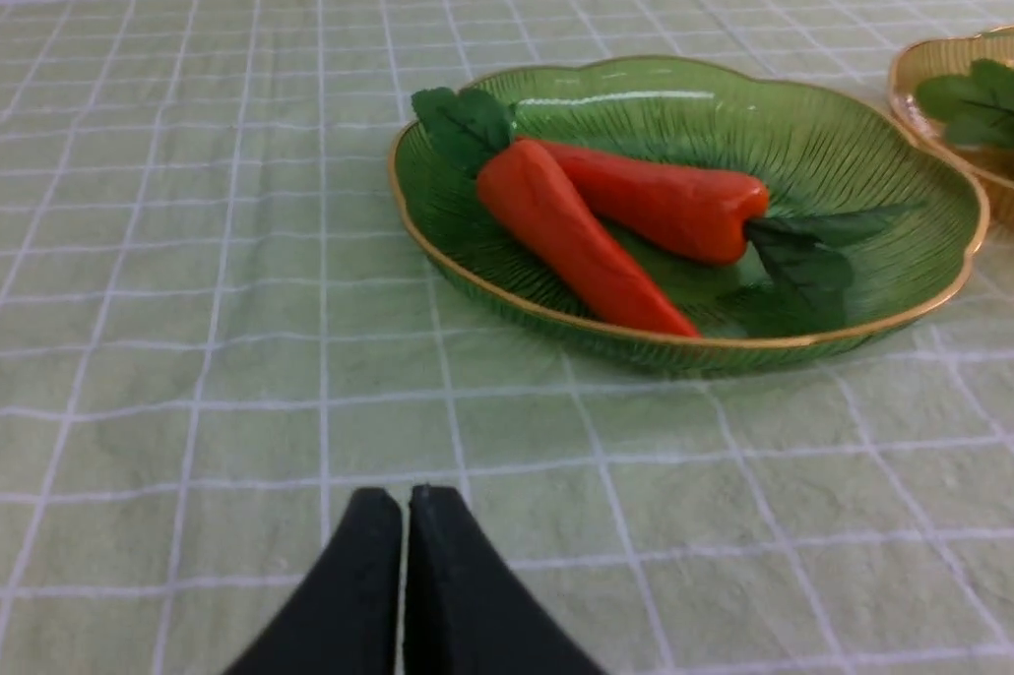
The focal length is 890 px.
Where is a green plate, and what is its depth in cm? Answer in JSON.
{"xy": [674, 110], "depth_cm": 47.8}
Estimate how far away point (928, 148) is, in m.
0.41
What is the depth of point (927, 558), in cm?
27.8
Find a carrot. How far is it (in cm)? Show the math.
Pixel: (526, 191)
Edges: (522, 244), (580, 195)
Span in the image = sqrt((580 - 522)^2 + (244 - 195)^2) = 76 px
Real span: about 3.2 cm
Distance from the camera = focal length * real span / span in the image = 890 * 3.2 / 76 = 37.5 cm
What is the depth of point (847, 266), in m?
0.35
